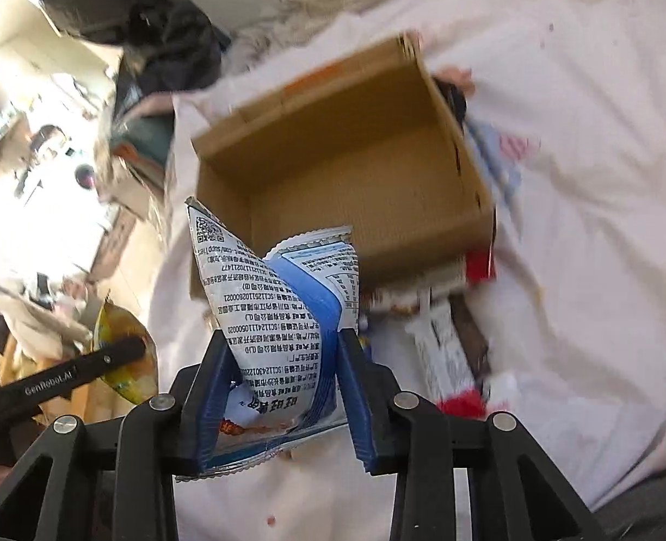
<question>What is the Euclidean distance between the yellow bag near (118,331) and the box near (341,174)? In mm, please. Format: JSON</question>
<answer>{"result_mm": 298}</answer>
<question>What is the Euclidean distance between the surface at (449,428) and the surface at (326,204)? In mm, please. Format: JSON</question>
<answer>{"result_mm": 339}</answer>
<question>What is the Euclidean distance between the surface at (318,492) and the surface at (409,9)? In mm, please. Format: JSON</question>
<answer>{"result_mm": 866}</answer>
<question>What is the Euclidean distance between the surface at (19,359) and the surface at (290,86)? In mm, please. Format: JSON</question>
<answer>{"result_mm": 1982}</answer>
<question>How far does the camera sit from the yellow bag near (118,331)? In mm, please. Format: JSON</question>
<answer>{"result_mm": 207}</answer>
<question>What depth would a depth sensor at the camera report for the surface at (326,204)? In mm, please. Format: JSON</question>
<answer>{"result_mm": 391}</answer>
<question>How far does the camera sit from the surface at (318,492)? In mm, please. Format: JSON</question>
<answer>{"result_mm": 245}</answer>
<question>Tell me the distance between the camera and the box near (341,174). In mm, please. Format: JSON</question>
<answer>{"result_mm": 394}</answer>
